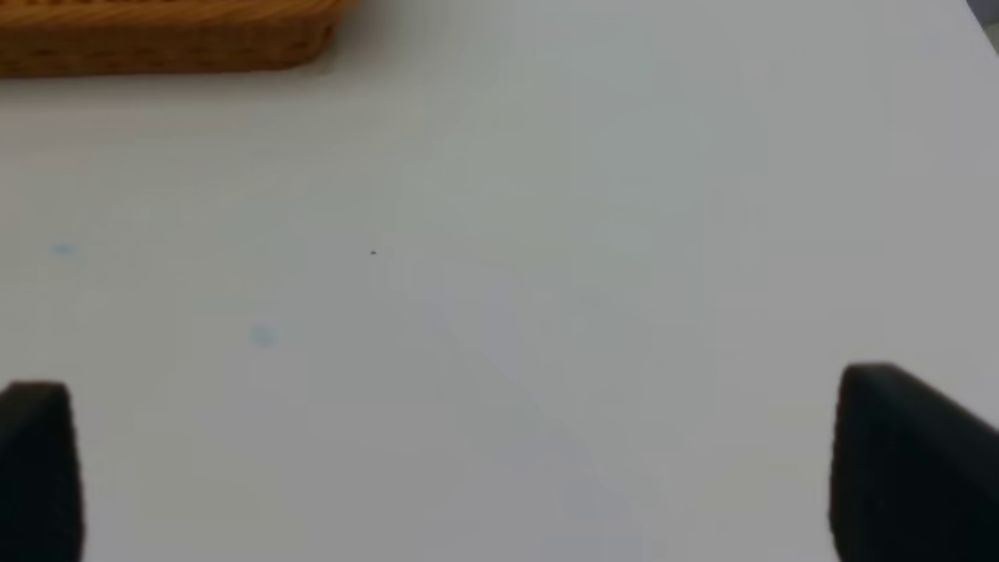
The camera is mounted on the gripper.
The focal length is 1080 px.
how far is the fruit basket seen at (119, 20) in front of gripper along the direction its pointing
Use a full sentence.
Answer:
Depth-wise, along the approach, the fruit basket seen at (119, 20) lies in front of the fingers by 34.5cm.
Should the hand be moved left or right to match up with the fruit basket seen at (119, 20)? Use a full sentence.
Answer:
To reach the fruit basket seen at (119, 20), the hand has to go left.
